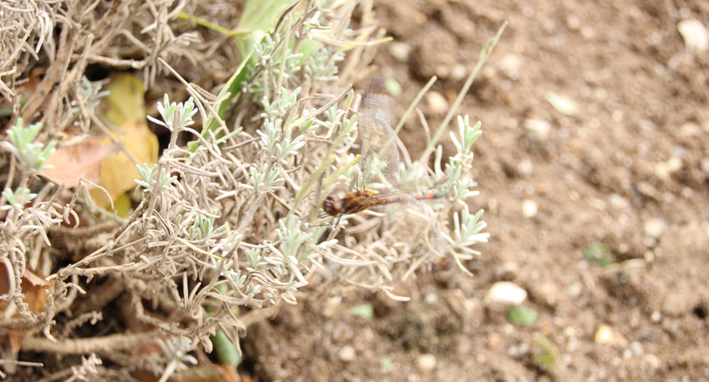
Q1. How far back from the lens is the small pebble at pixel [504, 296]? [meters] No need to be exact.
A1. 0.26 m

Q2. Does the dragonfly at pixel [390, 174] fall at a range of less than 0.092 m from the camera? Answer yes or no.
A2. no

